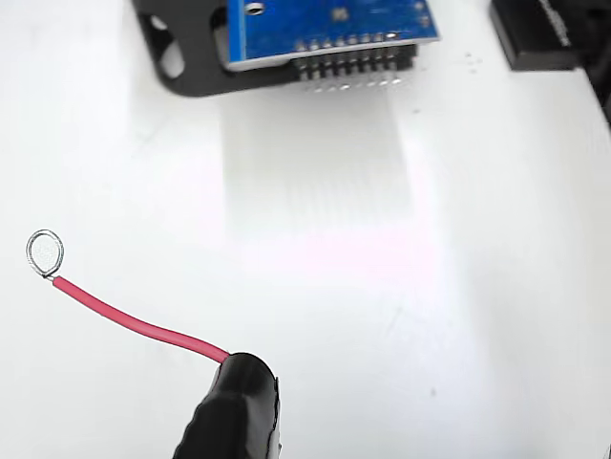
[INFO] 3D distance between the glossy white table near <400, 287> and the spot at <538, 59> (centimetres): 15
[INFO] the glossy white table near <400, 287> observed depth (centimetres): 29
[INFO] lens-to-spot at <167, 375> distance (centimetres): 28
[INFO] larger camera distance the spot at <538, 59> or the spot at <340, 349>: spot at <538, 59>
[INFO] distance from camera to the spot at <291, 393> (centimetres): 27
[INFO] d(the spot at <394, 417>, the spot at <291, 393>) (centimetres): 5
